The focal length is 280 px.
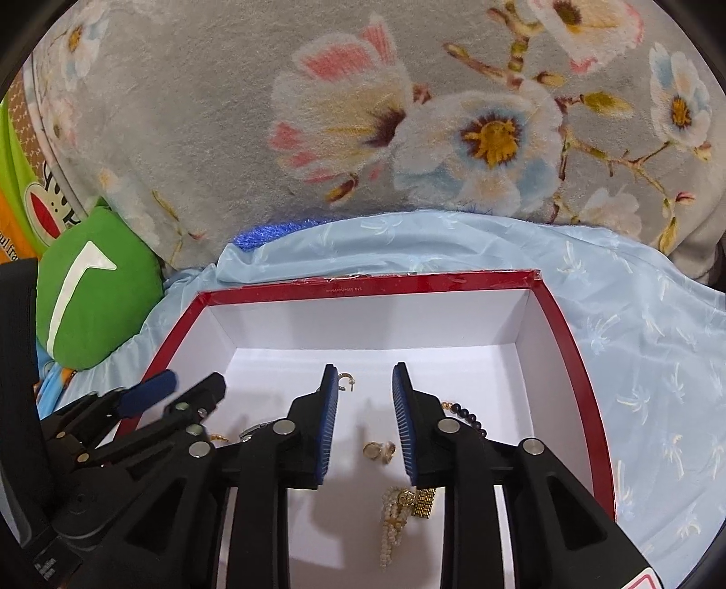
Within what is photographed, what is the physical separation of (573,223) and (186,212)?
23.09 inches

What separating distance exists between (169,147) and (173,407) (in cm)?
36.2

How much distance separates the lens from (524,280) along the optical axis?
19.9cm

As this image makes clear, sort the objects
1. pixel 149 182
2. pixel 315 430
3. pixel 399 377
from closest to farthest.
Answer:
1. pixel 315 430
2. pixel 399 377
3. pixel 149 182

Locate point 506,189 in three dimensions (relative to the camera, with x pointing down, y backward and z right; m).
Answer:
(-0.144, -0.299, 0.176)

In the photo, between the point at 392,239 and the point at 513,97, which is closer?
the point at 513,97

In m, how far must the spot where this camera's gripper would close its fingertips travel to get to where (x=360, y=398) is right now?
0.123

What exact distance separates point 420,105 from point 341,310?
0.226 m

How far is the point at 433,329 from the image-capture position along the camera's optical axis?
25.0 centimetres

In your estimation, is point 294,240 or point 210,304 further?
point 294,240

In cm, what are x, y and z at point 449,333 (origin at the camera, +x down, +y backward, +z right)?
(2.7, -25.1, 7.8)

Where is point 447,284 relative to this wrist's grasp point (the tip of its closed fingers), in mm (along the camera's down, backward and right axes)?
(-52, -86, 63)

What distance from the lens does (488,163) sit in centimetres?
27.5

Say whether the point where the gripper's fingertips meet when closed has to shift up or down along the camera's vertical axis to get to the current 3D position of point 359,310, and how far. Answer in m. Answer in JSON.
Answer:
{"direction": "up", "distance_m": 0.032}

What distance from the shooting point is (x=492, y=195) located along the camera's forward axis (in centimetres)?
30.8

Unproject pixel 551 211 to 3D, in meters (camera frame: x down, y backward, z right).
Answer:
(-0.129, -0.313, 0.257)

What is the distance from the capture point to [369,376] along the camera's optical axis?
258 millimetres

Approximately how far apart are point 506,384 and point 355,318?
0.151m

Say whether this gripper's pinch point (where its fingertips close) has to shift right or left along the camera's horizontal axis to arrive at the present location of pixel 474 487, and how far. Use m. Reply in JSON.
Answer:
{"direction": "right", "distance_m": 0.025}

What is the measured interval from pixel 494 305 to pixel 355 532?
0.695ft

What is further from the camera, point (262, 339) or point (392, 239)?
point (392, 239)

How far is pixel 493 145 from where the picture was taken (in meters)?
0.254

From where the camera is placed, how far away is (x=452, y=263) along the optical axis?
0.317 meters

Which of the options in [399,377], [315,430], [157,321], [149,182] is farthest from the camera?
[157,321]

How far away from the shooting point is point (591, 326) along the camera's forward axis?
0.229 metres

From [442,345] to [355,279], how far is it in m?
0.107

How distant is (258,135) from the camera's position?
27.5cm
